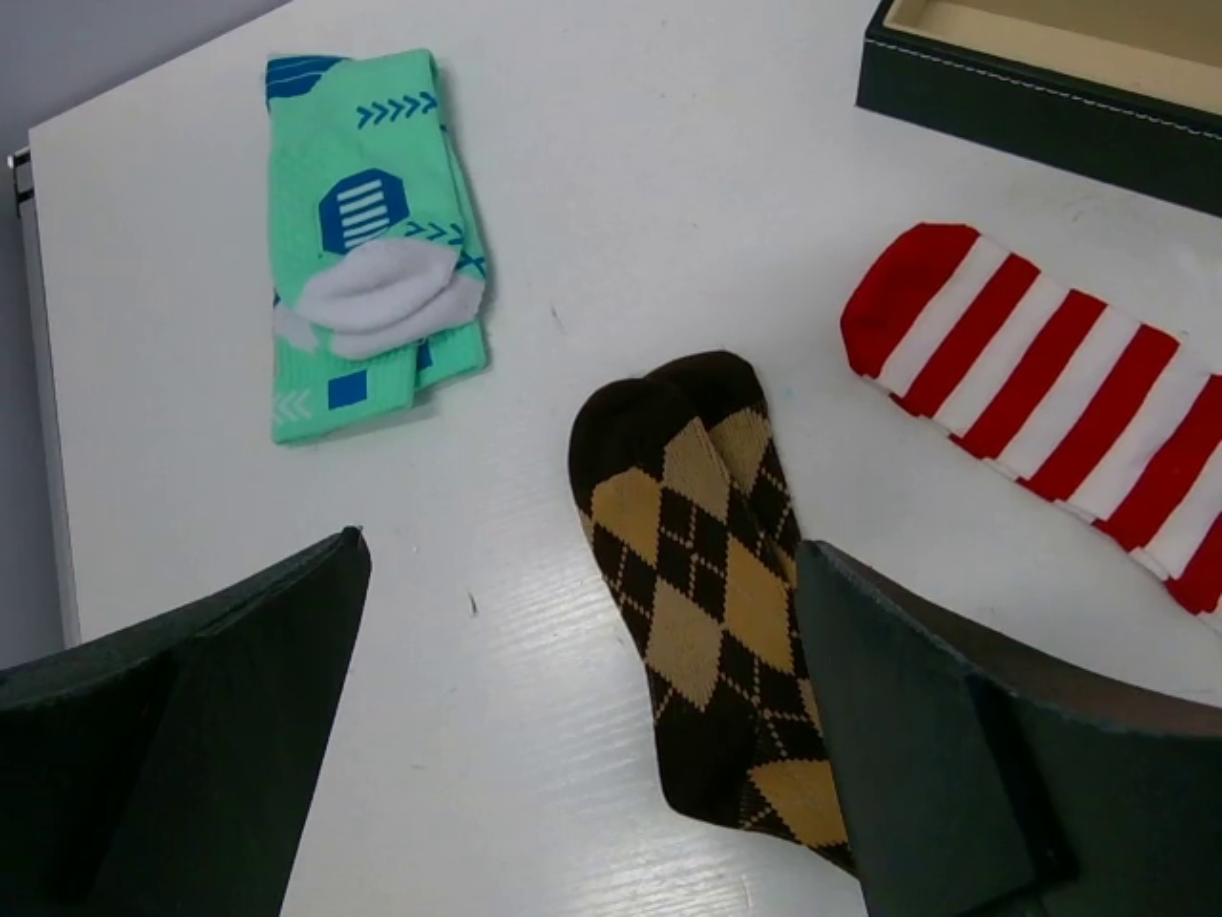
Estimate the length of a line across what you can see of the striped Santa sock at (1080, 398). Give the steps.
Physical size ≈ 8.1 cm
Opposite edges: (1021, 482), (1135, 322)
Size in the image = sqrt((1135 - 1021)^2 + (482 - 322)^2) = 196 px
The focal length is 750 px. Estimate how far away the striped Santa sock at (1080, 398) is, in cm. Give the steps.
Depth = focal length * physical size / size in the image = 750 * 8.1 / 196 = 31.0 cm
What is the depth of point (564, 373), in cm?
36.5
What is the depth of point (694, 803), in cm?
29.7
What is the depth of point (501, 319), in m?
0.379
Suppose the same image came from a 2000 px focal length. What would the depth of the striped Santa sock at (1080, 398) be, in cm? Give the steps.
Depth = focal length * physical size / size in the image = 2000 * 8.1 / 196 = 82.7 cm
